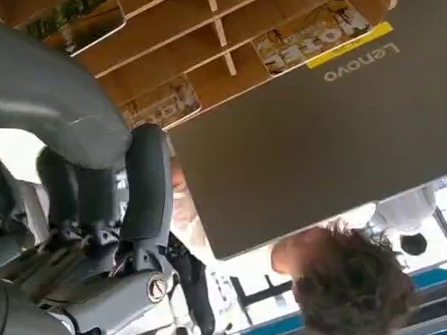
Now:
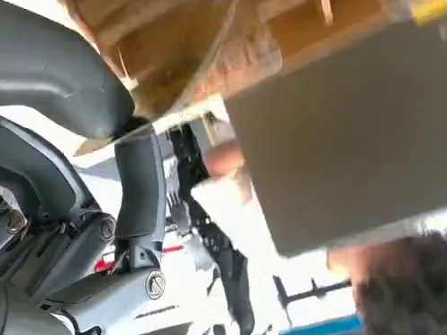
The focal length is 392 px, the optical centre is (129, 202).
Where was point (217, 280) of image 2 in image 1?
[177, 285]
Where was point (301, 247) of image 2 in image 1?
[237, 250]
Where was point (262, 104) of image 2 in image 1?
[197, 133]
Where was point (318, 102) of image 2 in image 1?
[240, 131]
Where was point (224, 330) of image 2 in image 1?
[187, 334]
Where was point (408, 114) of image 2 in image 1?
[305, 140]
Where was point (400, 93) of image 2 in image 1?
[299, 123]
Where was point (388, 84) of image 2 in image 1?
[291, 116]
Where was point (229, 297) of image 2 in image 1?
[189, 301]
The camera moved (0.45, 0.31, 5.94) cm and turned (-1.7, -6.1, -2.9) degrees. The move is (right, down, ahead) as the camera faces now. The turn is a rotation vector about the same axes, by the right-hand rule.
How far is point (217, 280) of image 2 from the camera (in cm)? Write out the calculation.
Match in image 1: (177, 285)
Lens distortion: small
Corrected for the turn = (177, 285) rotated by (1.7, 6.1, 2.9) degrees = (216, 278)
Shift in y = 278 - 280 = -2 px, too small to triangulate
Estimated depth ~ 189.0 cm
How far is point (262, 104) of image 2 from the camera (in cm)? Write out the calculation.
Match in image 1: (197, 133)
Lens distortion: small
Corrected for the turn = (197, 133) rotated by (1.7, 6.1, 2.9) degrees = (245, 124)
Shift in y = 124 - 104 = 20 px
Pixels from centre = 124 - 202 = -78 px
Depth = (focal length * move down - pixels from centre * move ahead) / shift = (392 * 0.31 - (-78) * 5.94) / 20 = (121.52 - (-463.32)) / 20 = 584.84 / 20 = 29.2 cm
